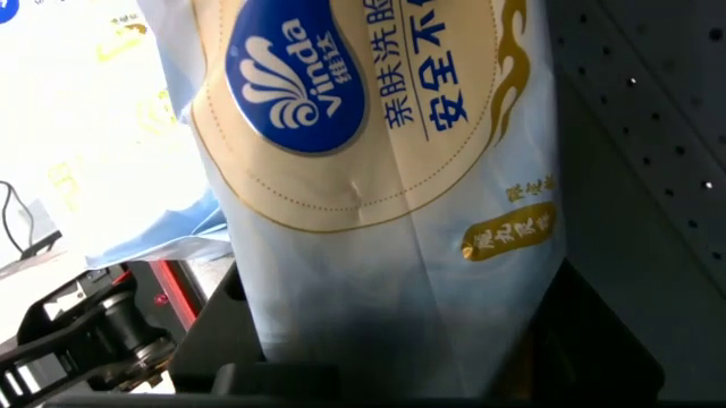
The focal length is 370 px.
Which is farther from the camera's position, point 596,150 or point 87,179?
point 596,150

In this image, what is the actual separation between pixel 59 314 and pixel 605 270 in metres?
1.102

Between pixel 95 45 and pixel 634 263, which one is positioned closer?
pixel 95 45

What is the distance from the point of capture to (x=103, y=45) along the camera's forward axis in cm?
13.9

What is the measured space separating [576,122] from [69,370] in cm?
105.5

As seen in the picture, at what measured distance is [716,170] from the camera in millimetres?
217

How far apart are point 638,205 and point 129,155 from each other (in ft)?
0.992

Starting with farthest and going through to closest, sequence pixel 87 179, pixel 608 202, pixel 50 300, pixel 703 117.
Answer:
pixel 50 300, pixel 608 202, pixel 703 117, pixel 87 179

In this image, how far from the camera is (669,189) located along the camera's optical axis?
24.8 centimetres

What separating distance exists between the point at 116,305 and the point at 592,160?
3.336 feet

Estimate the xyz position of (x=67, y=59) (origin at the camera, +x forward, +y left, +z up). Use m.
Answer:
(0.137, 0.110, 0.054)

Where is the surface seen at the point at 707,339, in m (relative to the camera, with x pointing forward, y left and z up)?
(0.246, -0.230, -0.090)

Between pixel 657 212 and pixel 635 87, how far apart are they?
0.090m

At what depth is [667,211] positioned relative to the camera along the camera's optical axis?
251 mm

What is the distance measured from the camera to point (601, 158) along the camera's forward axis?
25.9 cm

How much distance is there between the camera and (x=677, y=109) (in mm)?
215

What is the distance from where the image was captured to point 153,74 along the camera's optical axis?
13.9cm

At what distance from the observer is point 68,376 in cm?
80.5

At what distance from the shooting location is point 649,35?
0.207 m

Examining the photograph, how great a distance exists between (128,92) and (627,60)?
267 millimetres

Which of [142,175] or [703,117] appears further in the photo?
[703,117]

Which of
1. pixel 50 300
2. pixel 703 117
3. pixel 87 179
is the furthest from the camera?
pixel 50 300

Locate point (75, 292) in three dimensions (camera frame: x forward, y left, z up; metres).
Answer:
(0.885, 0.690, -0.215)
